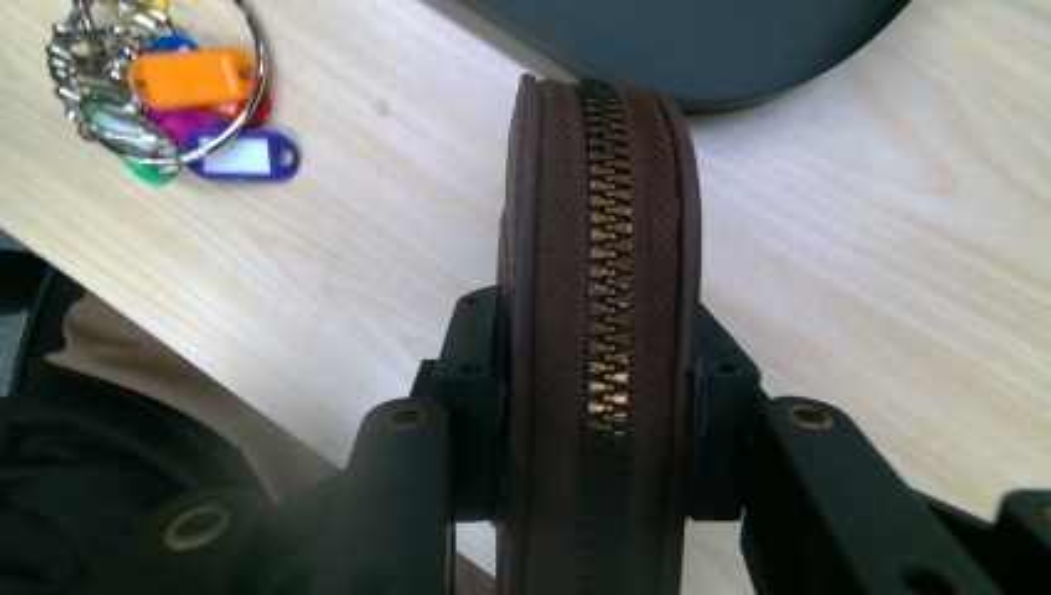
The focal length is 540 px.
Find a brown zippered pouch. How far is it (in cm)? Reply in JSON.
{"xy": [601, 226], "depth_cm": 7.5}
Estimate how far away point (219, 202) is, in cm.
24.3
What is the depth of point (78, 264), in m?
0.259
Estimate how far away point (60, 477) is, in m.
0.309
